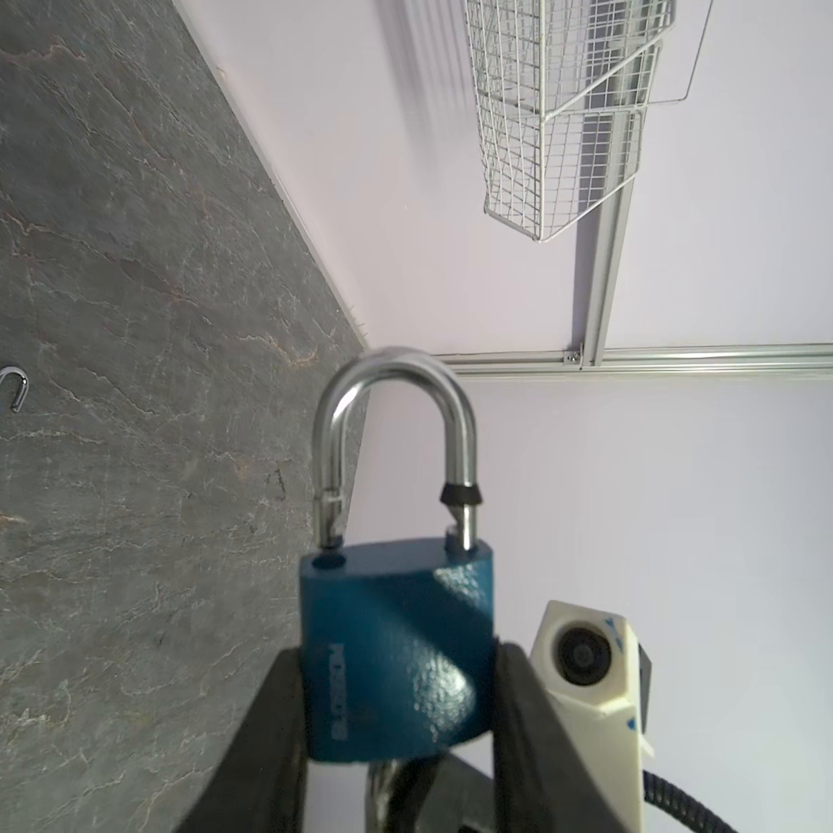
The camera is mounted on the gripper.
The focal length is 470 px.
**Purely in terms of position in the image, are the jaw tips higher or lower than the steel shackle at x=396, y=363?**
lower

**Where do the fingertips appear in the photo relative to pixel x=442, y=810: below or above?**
above

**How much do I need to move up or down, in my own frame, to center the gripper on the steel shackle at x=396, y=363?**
up: 6 cm

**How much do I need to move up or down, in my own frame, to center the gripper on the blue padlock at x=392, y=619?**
up: 2 cm

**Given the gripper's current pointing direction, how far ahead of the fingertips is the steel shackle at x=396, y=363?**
roughly 1 cm

